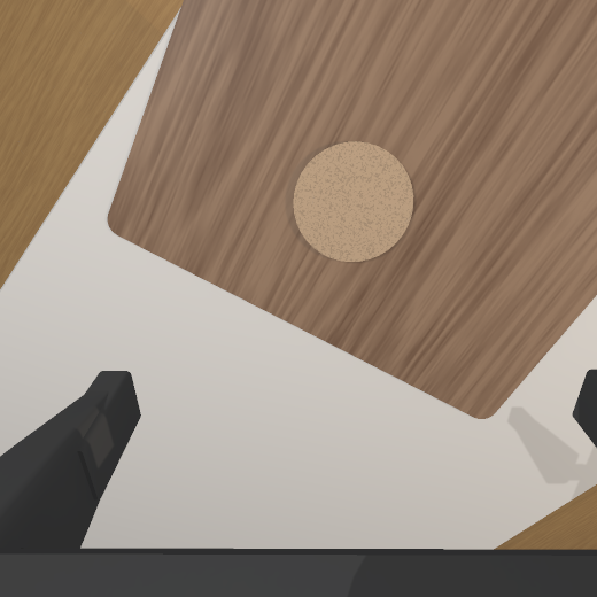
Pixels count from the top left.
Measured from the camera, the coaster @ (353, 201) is 14 inches away.
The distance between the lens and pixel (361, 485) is 18 inches.
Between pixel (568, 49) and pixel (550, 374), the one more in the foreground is pixel (568, 49).
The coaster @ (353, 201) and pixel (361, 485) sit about 12 inches from each other.
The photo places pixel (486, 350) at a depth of 15 inches.
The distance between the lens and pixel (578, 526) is 65 inches.
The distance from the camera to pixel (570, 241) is 14 inches.
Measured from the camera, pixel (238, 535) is 20 inches away.
